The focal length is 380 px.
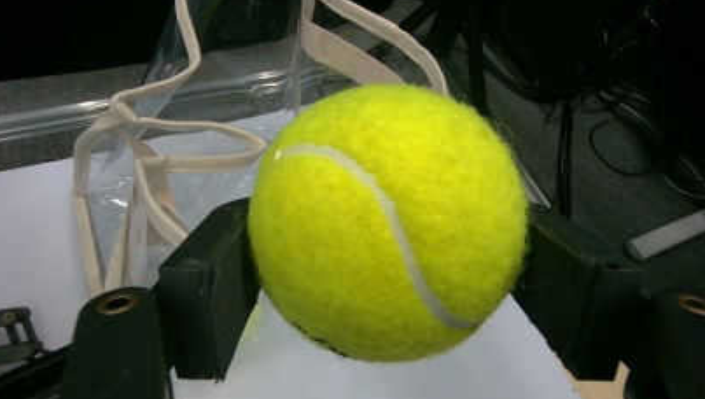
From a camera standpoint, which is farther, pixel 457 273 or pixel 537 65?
pixel 537 65

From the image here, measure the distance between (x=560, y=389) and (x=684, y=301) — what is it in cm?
36.3

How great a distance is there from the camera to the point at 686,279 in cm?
121.7

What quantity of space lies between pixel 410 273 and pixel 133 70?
151.9 cm

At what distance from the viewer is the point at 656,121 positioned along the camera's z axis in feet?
5.080

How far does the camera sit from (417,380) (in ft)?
1.116

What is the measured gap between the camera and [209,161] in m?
0.226

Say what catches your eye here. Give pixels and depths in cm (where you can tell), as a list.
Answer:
- bag (196,123)
- ball (385,224): 6.7 cm

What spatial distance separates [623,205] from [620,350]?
1.543 meters

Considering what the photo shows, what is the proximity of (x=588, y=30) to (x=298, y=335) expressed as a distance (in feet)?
4.733

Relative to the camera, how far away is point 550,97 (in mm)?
1499

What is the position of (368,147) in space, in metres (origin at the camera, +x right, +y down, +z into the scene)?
(0.003, -0.009, 0.070)

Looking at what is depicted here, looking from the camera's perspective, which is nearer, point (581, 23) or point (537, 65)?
point (581, 23)

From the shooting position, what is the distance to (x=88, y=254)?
0.340m

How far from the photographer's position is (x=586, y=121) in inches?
59.20

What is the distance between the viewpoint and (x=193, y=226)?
1.229 ft

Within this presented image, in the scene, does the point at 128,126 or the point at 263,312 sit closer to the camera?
the point at 128,126

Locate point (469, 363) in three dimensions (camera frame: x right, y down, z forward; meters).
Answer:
(0.110, 0.153, 0.355)
